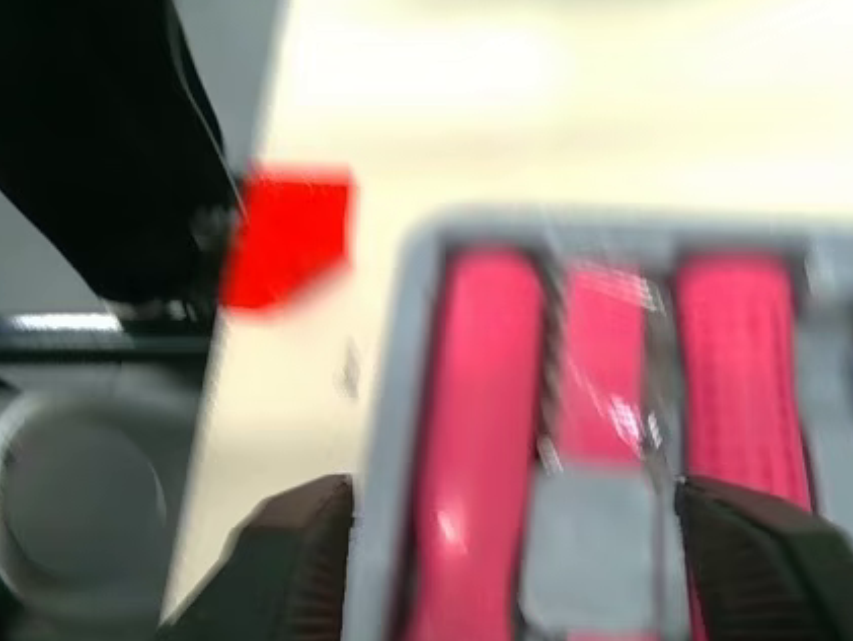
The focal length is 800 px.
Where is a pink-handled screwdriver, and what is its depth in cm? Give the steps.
Location: (483, 388)
Edge pixels: (418, 578), (511, 586)
Span in the image = √((511 − 418)² + (586 − 578)²) = 93 px
Physical span ≈ 1.7 cm
Depth = focal length × physical span ÷ span in the image = 800 × 1.7 ÷ 93 = 14.6 cm
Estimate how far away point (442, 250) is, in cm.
16.9
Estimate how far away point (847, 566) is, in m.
0.07
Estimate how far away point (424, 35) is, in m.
0.24
